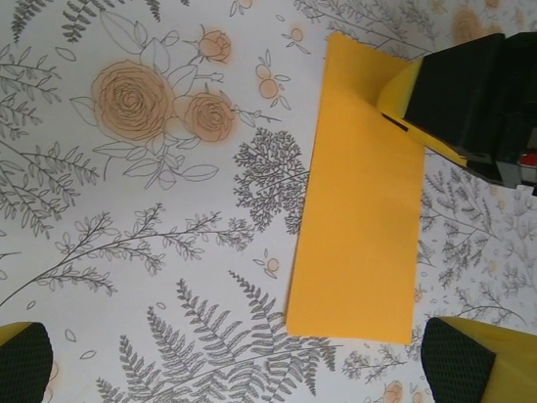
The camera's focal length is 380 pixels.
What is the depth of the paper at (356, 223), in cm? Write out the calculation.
Real span ≈ 19.4 cm
Edge pixels: (347, 337), (370, 48)
Apparent span = √((370 - 347)² + (337 - 48)²) = 290 px
Depth = focal length × real span / apparent span = 380 × 19.4 / 290 = 25.4 cm
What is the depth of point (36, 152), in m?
0.166
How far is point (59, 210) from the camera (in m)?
0.169
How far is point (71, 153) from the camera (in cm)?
17.3
